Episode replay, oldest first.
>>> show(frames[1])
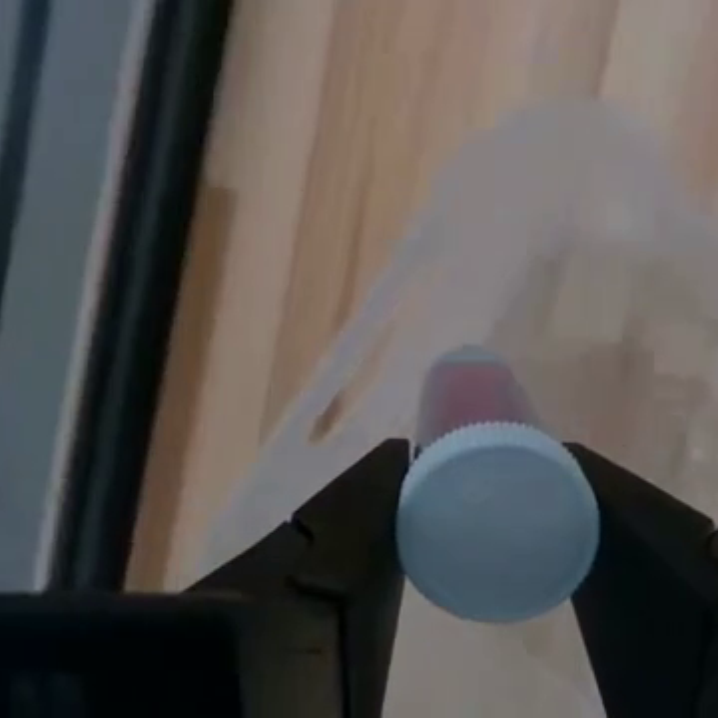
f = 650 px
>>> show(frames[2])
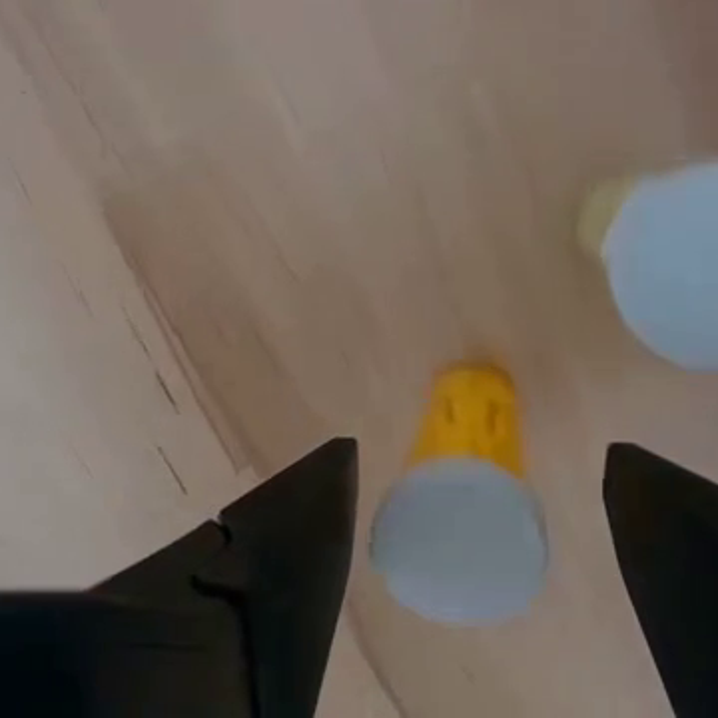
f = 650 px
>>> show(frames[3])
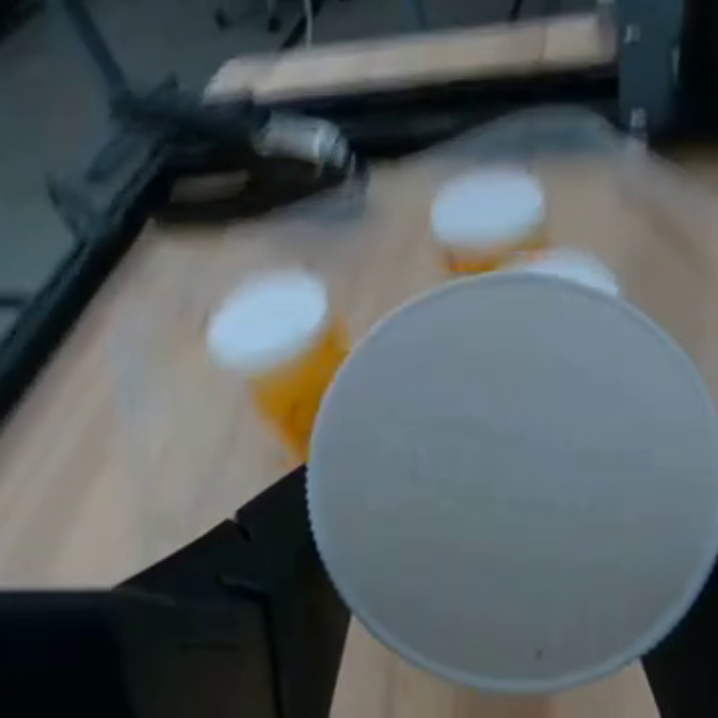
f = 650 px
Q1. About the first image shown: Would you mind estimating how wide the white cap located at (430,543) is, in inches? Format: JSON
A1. {"estimate_in": 1.0}

